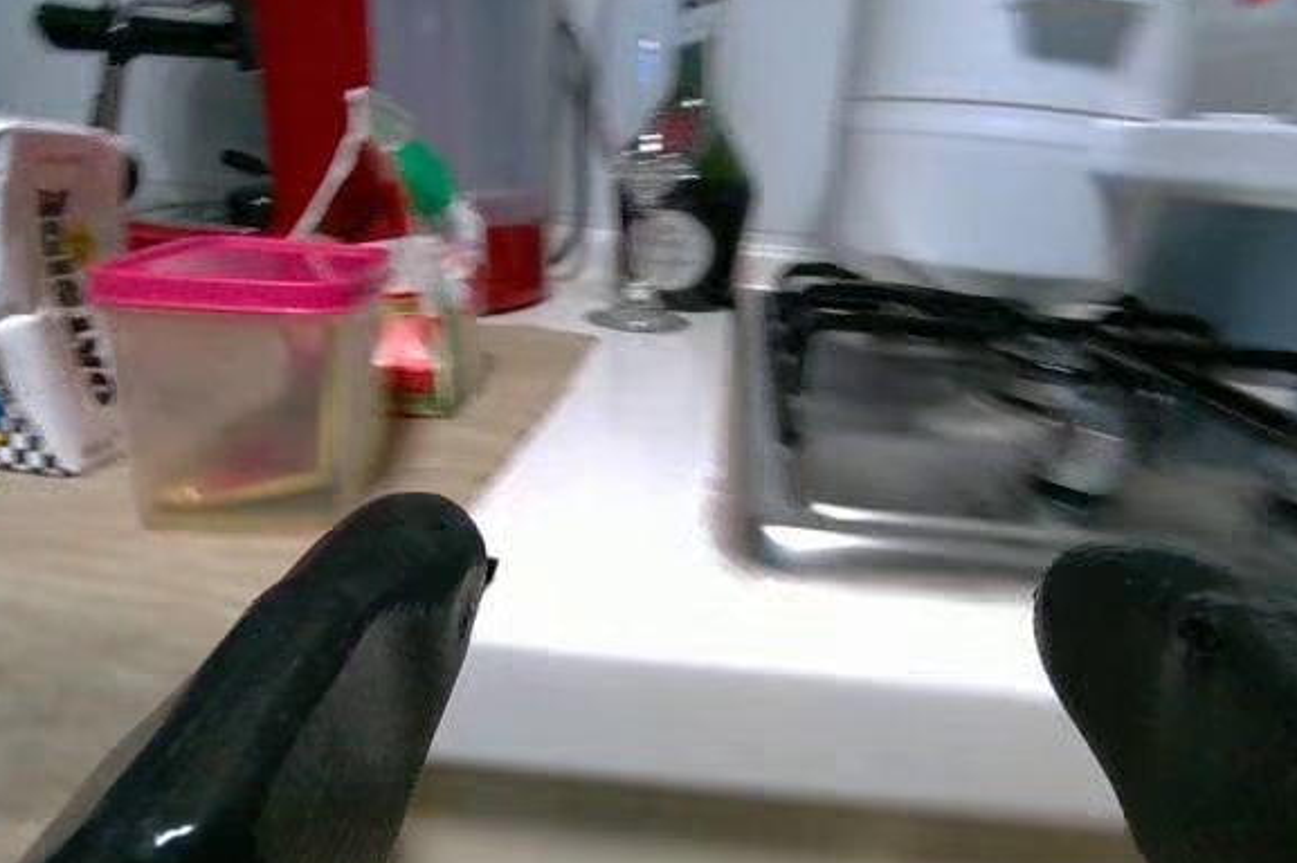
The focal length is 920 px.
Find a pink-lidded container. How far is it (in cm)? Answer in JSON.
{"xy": [246, 335], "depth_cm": 21.9}
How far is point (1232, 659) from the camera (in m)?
0.07
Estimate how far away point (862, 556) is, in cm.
24.5
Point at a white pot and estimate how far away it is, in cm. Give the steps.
Position in the image: (1039, 32)
Opposite edges: (860, 15), (1189, 39)
Apparent span = √((1189 - 860)² + (39 - 15)²) = 330 px
Real span ≈ 16.2 cm
Distance from the camera = focal length × real span / apparent span = 920 × 16.2 / 330 = 45.2 cm
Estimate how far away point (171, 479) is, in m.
0.23
